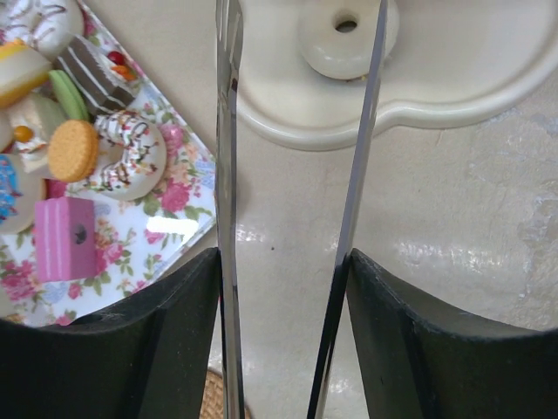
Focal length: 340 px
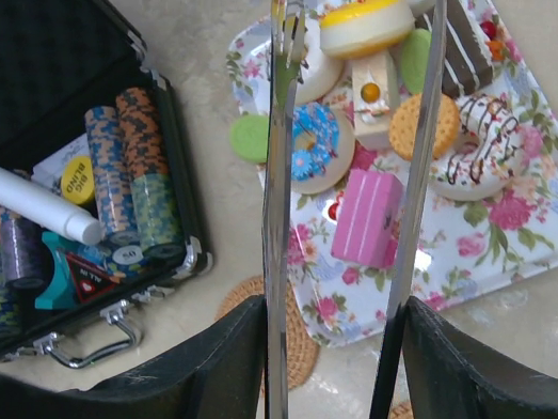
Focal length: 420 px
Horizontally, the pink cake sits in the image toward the right.
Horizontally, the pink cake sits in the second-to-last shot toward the left.
